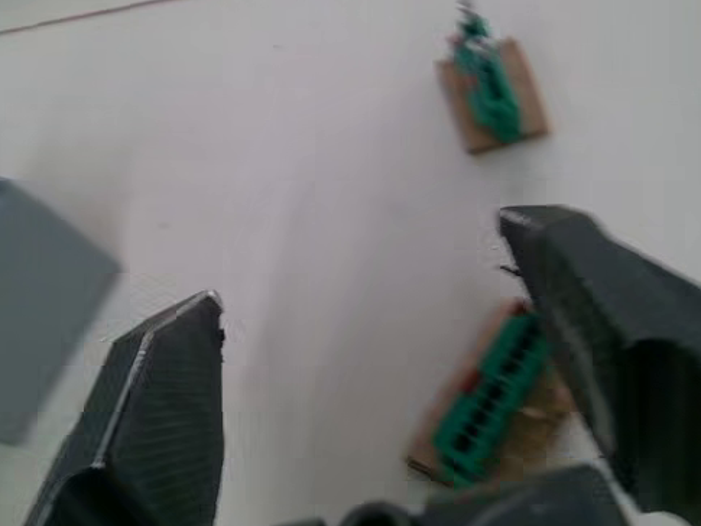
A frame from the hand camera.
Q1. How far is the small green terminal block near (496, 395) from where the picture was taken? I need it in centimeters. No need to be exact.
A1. It's 13 centimeters away.

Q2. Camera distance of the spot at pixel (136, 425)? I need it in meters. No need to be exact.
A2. About 0.07 meters.

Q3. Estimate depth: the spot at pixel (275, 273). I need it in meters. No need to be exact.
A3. It's 0.17 meters away.

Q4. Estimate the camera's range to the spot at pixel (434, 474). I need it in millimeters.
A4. The camera is 133 millimeters from the spot at pixel (434, 474).

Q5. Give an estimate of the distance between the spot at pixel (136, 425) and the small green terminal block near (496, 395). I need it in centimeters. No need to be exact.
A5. The distance is about 9 centimeters.

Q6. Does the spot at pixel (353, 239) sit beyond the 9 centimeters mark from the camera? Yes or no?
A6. yes

